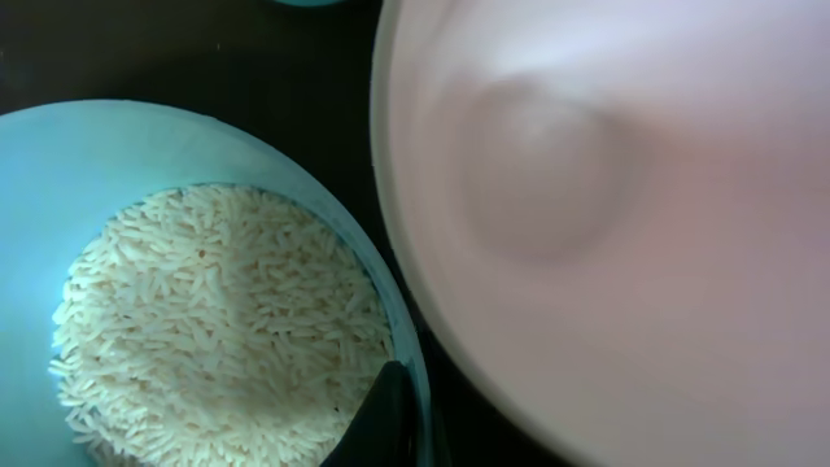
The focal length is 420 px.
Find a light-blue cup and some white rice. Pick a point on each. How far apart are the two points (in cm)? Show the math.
Light-blue cup: pixel (94, 153), depth ≈ 10.5 cm
White rice: pixel (223, 341), depth ≈ 12.0 cm
Gap in the image plane ≈ 5.8 cm
Depth gap = 12.0 - 10.5 = 1.5 cm
Distance = √(gap in the image plane² + depth gap²) = √(5.8² + 1.5²) = 6.0 cm
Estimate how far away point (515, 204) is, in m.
0.125
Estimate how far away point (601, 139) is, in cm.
11.8
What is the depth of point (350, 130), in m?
0.119
